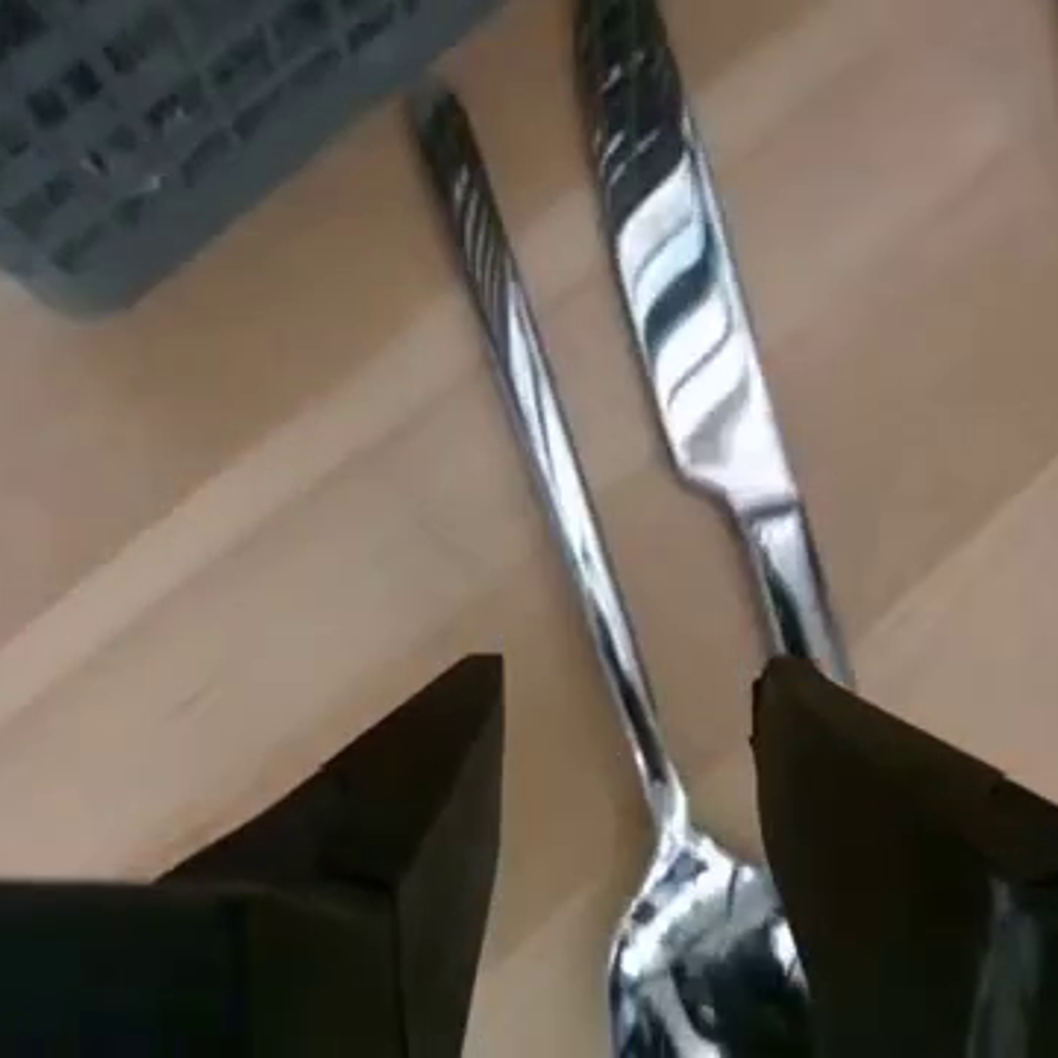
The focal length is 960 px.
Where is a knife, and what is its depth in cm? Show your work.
Location: (668, 245)
Edges: (643, 362), (753, 331)
Size in pixels = sqrt((753 - 643)**2 + (362 - 331)**2) = 114 px
Real size ~ 2.1 cm
Depth = focal length * real size / size in pixels = 960 * 2.1 / 114 = 17.7 cm
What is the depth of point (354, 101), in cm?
16.4
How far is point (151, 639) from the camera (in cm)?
16.2
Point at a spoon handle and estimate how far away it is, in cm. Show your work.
Location: (439, 121)
Edges: (429, 88), (674, 834)
Size in pixels = sqrt((674 - 429)**2 + (834 - 88)**2) = 785 px
Real size ~ 14.1 cm
Depth = focal length * real size / size in pixels = 960 * 14.1 / 785 = 17.2 cm
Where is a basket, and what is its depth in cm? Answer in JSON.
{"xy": [74, 127], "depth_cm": 12.0}
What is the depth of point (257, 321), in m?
0.170
